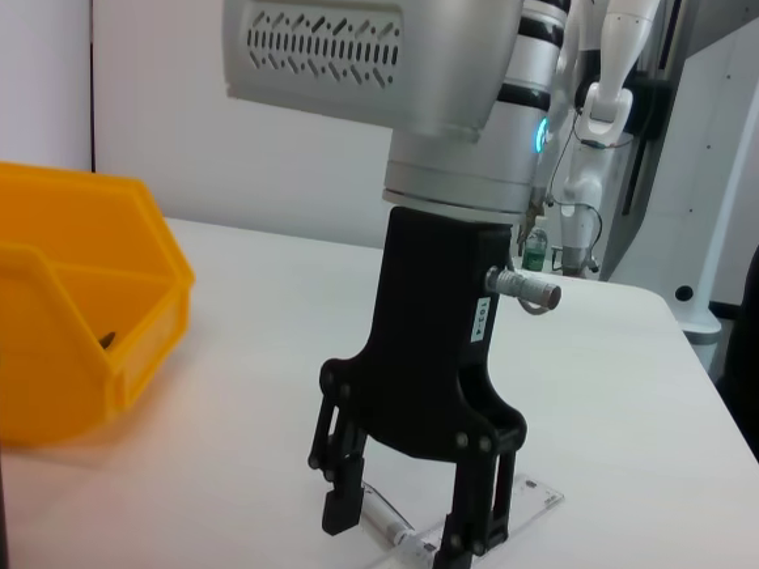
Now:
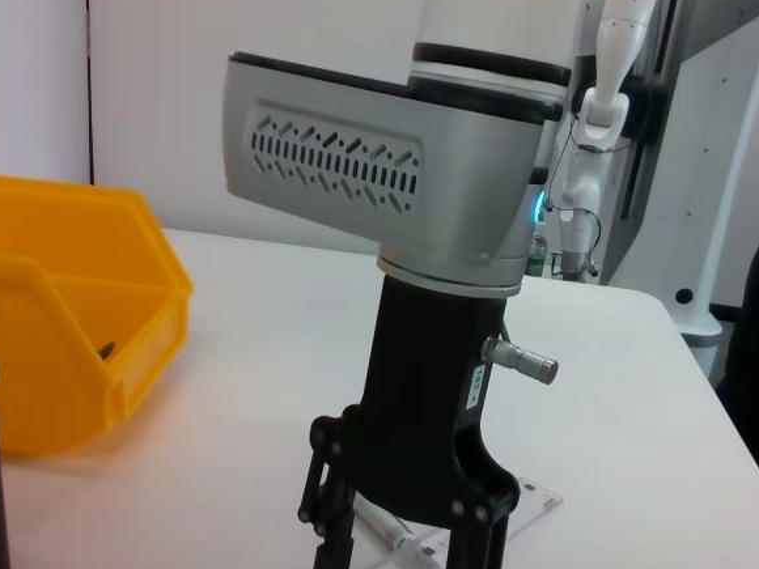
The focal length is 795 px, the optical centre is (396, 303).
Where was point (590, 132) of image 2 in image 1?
[593, 127]
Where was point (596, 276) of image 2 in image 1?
[596, 272]
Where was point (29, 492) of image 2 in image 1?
[28, 482]
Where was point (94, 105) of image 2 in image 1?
[97, 92]
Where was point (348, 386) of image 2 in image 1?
hidden
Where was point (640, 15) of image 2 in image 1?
[645, 10]
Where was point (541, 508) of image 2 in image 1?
[542, 505]
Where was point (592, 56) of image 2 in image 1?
[596, 51]
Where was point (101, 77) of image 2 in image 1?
[103, 65]
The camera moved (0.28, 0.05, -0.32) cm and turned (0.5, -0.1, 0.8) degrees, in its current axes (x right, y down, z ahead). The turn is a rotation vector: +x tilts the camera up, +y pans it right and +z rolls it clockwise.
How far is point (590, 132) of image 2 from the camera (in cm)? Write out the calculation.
Match in image 1: (593, 127)
Lens distortion: small
Corrected for the turn = (593, 127) rotated by (-0.5, 0.1, -0.8) degrees = (592, 131)
Shift in x = 592 - 590 = 2 px, too small to triangulate
Depth ≈ 177.4 cm
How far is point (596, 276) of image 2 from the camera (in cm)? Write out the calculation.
Match in image 1: (596, 272)
Lens distortion: small
Corrected for the turn = (596, 272) rotated by (-0.5, 0.1, -0.8) degrees = (597, 276)
Shift in x = 597 - 596 = 1 px, too small to triangulate
Depth ≈ 198.9 cm
